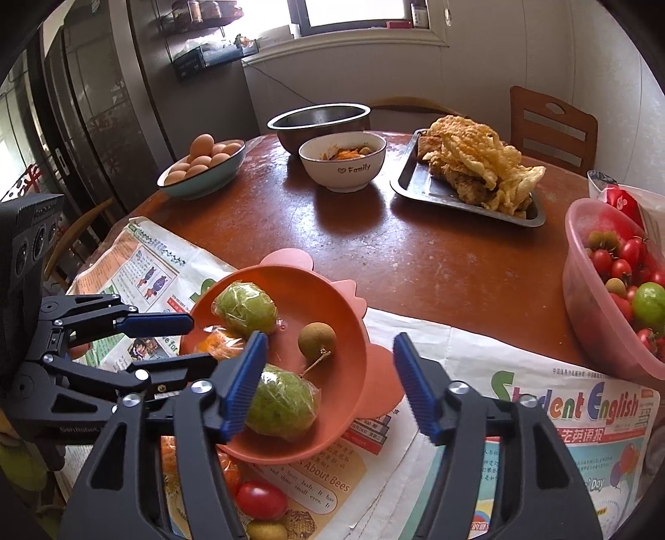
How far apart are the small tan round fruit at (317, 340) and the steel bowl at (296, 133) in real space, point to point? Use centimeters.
The direct distance between the small tan round fruit at (317, 340) and the steel bowl at (296, 133) works out to 33.6 centimetres.

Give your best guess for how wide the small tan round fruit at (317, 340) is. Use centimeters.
The small tan round fruit at (317, 340) has a width of 2.6 centimetres.

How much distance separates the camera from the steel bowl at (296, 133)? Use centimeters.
The photo places the steel bowl at (296, 133) at a depth of 36.2 centimetres.

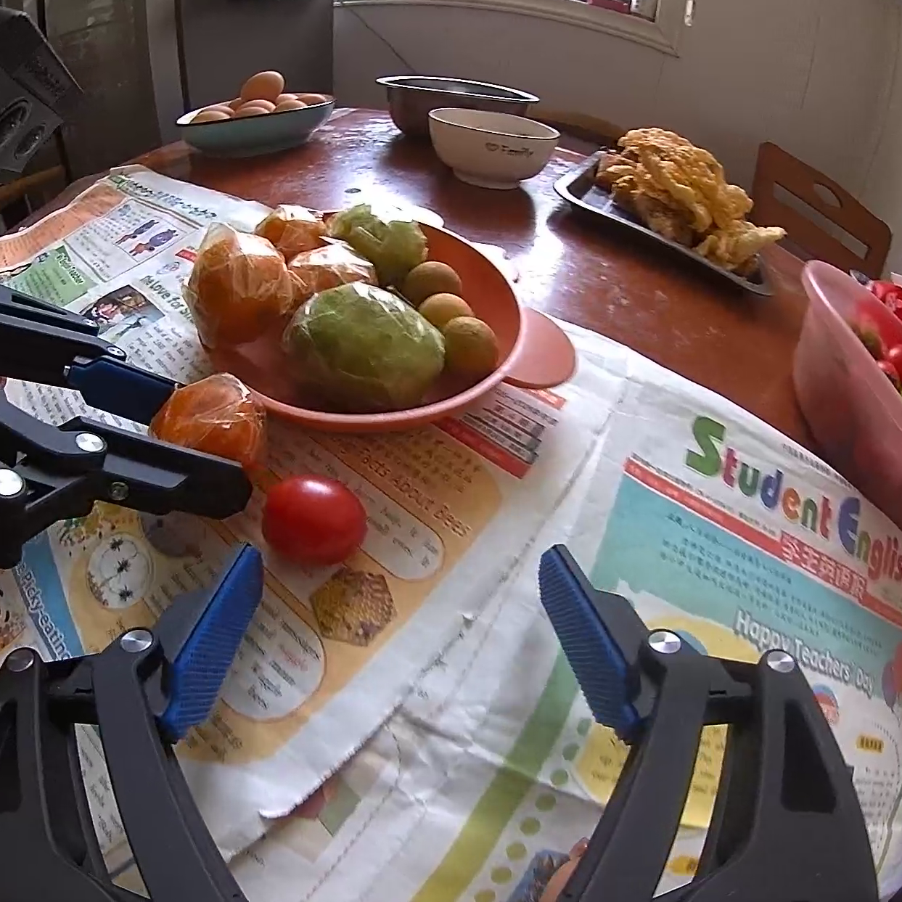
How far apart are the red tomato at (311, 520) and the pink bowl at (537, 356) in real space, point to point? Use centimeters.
The direct distance between the red tomato at (311, 520) and the pink bowl at (537, 356) works out to 9.9 centimetres.

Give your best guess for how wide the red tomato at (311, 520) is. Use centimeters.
The red tomato at (311, 520) has a width of 2.9 centimetres.

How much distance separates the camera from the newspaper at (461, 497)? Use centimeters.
The photo places the newspaper at (461, 497) at a depth of 14.9 centimetres.

